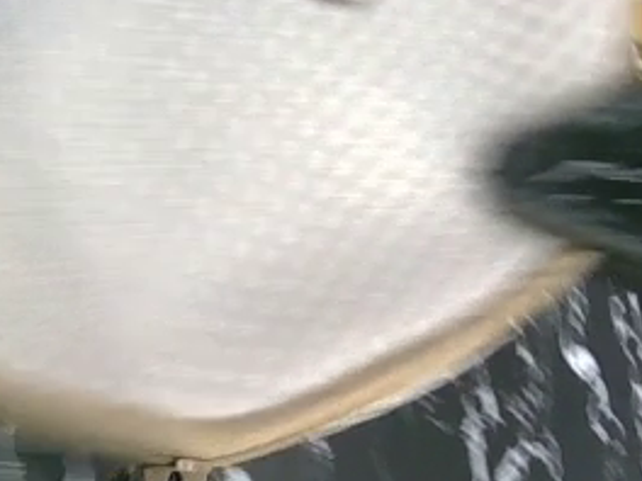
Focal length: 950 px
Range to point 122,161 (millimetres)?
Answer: 128 millimetres.
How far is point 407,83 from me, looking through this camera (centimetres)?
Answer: 15 centimetres.
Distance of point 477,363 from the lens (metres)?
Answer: 0.43 metres.
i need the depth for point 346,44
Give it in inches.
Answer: 6 inches.
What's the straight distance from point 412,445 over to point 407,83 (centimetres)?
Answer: 26 centimetres.
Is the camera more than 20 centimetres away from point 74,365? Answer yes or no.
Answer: No.
